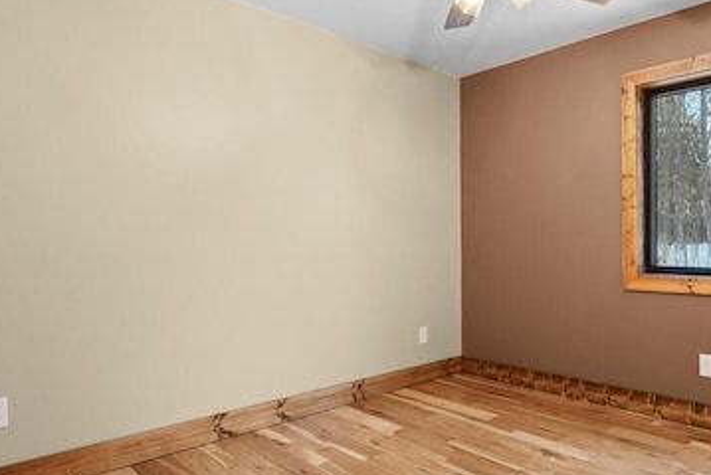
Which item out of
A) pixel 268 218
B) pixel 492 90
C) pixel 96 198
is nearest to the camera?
pixel 96 198

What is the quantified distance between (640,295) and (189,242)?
98.1 inches

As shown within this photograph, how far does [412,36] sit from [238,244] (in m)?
1.64

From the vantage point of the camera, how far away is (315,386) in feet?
10.8

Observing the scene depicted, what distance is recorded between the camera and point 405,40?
135 inches

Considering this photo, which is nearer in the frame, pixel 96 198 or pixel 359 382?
pixel 96 198

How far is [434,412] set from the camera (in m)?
3.14

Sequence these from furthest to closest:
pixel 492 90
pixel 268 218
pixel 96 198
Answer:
1. pixel 492 90
2. pixel 268 218
3. pixel 96 198

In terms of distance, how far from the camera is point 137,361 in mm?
2742

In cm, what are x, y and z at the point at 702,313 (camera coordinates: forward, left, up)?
(261, -189, -42)

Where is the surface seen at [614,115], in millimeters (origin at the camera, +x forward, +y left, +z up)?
(3036, -1590, 746)

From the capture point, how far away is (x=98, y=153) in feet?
8.76

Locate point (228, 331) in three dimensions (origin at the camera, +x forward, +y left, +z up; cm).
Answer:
(300, 63, -50)

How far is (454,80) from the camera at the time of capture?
4079mm

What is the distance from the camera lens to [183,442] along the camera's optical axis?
2.83 meters

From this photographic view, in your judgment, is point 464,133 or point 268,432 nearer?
point 268,432

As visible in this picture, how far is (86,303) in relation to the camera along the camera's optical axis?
2.63 meters

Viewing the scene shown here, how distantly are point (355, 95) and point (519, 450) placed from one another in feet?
7.66

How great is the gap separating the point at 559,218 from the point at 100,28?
8.74 ft

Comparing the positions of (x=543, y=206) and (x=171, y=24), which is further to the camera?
(x=543, y=206)

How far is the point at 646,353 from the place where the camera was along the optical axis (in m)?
2.85

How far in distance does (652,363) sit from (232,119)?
2697 mm

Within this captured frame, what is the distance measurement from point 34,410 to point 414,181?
2.44 metres
